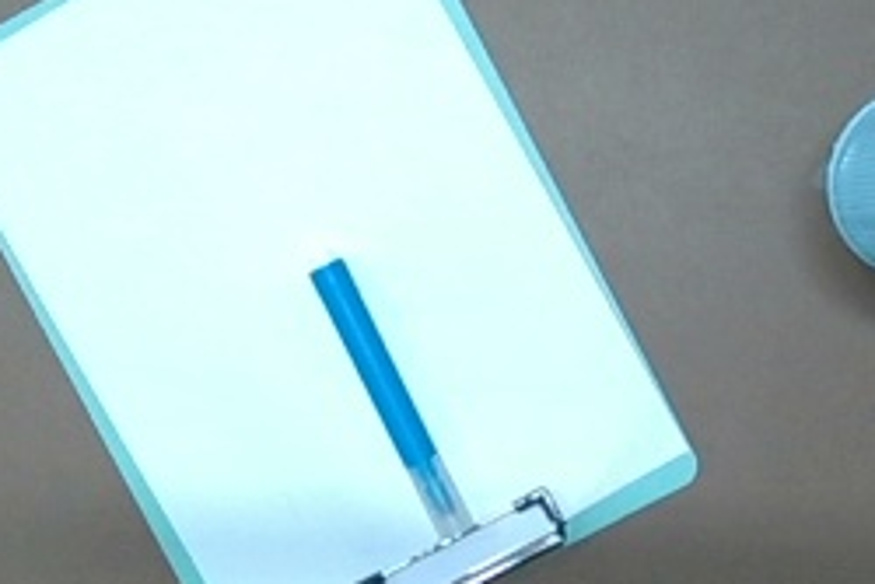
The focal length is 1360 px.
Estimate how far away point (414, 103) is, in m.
0.569
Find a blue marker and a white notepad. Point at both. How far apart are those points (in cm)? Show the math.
Blue marker: pixel (337, 281), depth ≈ 56.5 cm
White notepad: pixel (267, 96), depth ≈ 57.2 cm
Gap in the image plane ≈ 8.4 cm
Depth gap = 57.2 - 56.5 = 0.7 cm
Total distance = √(gap in the image plane² + depth gap²) = √(8.4² + 0.7²) = 8.4 cm
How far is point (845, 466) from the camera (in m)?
0.575
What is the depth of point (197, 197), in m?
0.576
